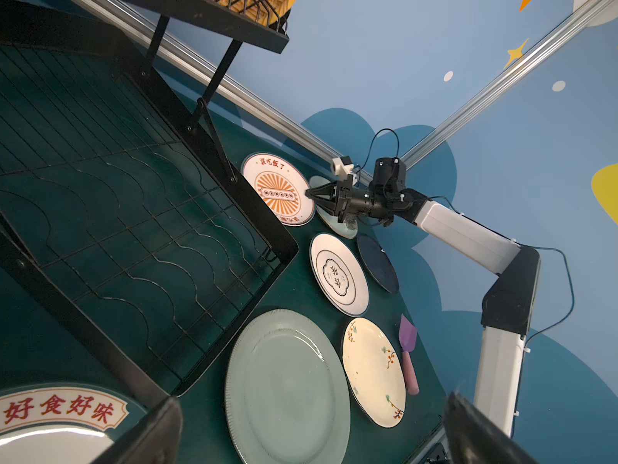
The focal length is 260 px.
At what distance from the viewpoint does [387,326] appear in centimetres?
64.2

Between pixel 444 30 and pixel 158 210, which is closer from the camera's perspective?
pixel 158 210

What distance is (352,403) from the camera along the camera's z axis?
1.408ft

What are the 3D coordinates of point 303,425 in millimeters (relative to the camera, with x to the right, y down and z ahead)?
(-8, 251, 340)

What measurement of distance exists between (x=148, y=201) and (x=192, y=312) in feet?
0.499

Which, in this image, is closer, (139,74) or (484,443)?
(484,443)

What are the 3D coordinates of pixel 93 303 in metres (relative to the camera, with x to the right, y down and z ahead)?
(-0.212, 0.066, 0.253)

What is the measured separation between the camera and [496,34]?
2.248 ft

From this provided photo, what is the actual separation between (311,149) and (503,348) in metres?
0.578

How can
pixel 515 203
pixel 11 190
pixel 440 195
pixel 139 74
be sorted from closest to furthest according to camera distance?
pixel 11 190
pixel 139 74
pixel 515 203
pixel 440 195

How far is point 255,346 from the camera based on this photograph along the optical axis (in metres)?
0.342

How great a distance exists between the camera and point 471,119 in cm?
85.6

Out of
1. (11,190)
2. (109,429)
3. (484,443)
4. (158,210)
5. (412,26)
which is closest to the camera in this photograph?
(484,443)

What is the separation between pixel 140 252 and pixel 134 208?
0.060 metres

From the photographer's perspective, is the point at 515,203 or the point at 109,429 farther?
the point at 515,203

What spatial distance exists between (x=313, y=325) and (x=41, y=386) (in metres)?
0.327

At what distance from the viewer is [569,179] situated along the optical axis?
665 millimetres

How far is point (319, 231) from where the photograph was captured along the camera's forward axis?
0.637 metres

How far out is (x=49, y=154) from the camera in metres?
0.297

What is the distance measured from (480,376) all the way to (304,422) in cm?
29.0

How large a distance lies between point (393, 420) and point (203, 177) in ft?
1.756

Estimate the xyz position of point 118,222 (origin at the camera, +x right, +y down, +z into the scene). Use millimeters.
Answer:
(-224, -9, 311)

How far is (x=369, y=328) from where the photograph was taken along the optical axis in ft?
1.844
